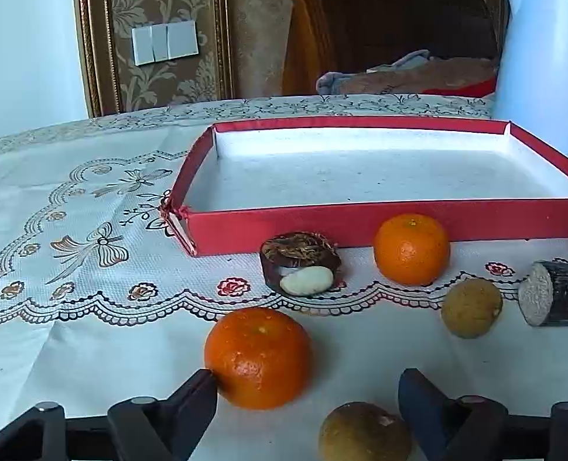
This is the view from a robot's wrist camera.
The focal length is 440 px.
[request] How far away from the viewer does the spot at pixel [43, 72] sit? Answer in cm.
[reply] 79.7
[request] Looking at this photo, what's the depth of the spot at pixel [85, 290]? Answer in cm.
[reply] 23.8
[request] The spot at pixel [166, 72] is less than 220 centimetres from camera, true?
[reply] Yes.
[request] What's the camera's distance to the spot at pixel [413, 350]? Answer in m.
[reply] 0.191
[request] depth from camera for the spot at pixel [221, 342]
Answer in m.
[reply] 0.161
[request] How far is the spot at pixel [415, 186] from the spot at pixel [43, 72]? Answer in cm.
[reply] 82.6
